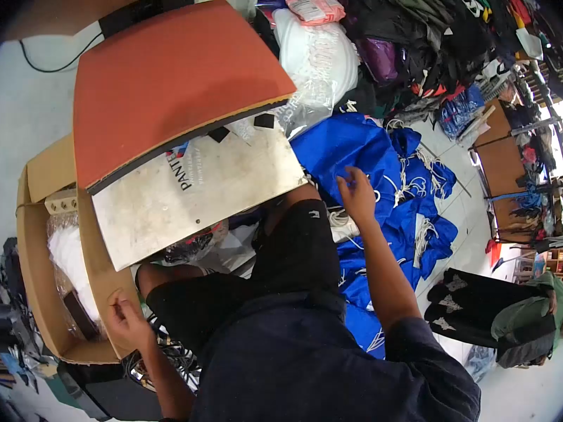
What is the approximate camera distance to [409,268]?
1.198 m

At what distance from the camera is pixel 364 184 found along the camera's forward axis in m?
0.472

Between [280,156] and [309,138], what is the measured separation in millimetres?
229

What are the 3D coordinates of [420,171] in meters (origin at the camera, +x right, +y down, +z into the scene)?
(0.912, -0.272, 1.200)

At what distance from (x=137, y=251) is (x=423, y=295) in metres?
1.702

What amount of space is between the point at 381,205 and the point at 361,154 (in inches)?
6.67

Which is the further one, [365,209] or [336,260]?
[336,260]

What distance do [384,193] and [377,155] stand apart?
0.126 metres

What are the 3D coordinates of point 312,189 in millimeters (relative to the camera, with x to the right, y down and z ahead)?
(97, -67, 680)

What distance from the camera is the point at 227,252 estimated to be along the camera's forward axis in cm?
103.2

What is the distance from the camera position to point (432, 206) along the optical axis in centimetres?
132.3

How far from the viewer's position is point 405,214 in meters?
1.101

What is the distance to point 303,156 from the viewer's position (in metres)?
0.628

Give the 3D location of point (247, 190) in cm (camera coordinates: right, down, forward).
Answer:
(-6.8, -4.2, 43.4)

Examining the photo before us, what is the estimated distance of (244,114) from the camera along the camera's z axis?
0.320 m

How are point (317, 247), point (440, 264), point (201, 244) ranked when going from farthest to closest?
point (440, 264) > point (201, 244) > point (317, 247)

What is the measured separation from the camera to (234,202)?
0.425 meters

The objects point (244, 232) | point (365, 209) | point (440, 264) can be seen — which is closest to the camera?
point (365, 209)

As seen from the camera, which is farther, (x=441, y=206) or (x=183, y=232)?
(x=441, y=206)

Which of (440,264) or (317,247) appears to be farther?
(440,264)

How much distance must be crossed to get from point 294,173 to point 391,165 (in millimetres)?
425

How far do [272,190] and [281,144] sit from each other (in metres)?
0.106

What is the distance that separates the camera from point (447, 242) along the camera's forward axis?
136.6 centimetres
